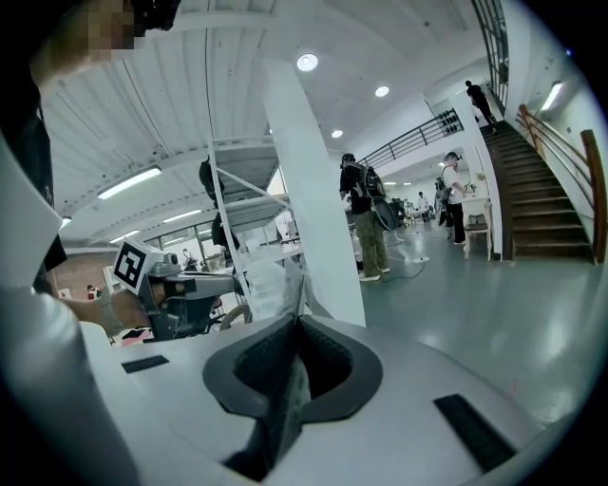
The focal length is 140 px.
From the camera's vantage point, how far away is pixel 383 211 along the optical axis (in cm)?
159.6

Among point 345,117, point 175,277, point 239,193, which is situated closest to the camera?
point 175,277

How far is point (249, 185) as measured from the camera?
885 mm

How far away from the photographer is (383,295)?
4.502 feet

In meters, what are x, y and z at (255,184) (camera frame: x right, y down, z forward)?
(-0.551, -0.679, 1.577)

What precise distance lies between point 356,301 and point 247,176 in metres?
1.478

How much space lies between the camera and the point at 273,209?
141.7cm

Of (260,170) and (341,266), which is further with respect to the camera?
(260,170)

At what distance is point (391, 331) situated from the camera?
86.9 centimetres

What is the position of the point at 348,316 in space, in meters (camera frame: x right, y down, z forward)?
(0.317, 0.511, 0.895)

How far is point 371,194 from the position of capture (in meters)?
1.571

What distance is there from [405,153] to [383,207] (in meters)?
5.442

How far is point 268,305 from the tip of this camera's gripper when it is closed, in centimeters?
119.0

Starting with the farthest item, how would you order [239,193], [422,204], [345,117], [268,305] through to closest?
[422,204], [345,117], [239,193], [268,305]

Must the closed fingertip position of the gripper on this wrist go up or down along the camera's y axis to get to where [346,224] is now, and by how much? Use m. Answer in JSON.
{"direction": "up", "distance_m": 0.165}

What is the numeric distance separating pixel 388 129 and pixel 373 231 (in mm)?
5928

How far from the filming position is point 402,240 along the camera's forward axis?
319.2 cm

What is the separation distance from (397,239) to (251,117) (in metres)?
4.083

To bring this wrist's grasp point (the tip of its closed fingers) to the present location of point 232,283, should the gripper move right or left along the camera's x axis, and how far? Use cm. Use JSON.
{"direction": "left", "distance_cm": 10.2}

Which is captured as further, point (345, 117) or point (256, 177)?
point (345, 117)

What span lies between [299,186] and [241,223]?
1.106m

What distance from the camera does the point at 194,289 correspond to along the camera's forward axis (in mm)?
172

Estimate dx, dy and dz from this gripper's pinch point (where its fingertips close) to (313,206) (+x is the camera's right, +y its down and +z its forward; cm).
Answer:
(7.1, -25.9, 70.2)

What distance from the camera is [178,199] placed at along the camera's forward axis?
9.554 ft

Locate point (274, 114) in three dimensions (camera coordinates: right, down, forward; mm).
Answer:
(-199, -915, 815)

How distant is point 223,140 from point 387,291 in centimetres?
203.5
